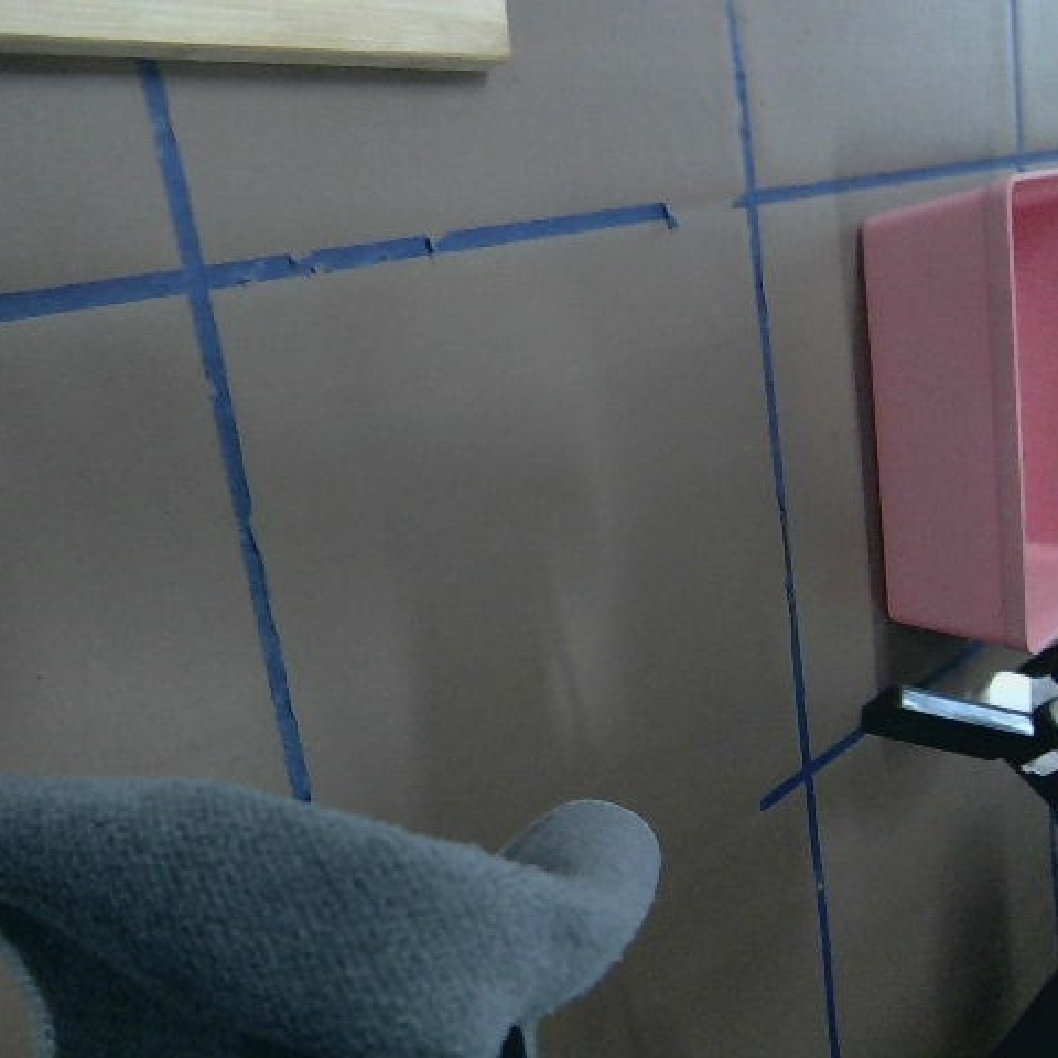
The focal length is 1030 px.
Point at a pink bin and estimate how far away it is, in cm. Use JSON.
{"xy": [979, 276], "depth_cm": 65.9}
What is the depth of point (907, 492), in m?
0.74
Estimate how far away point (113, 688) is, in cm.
40.8
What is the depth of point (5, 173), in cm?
37.1
